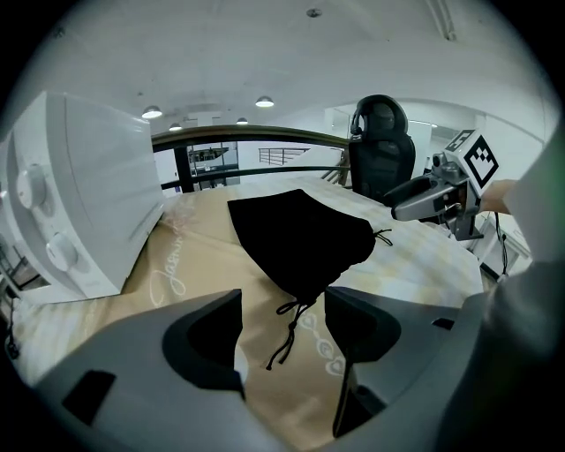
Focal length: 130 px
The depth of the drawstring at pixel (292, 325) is 111 mm.
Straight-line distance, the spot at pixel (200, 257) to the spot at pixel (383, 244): 320 mm.
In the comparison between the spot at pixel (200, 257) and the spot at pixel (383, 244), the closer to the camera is the spot at pixel (200, 257).
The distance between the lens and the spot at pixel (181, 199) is 393 mm.
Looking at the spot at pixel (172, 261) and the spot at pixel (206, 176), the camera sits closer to the spot at pixel (172, 261).
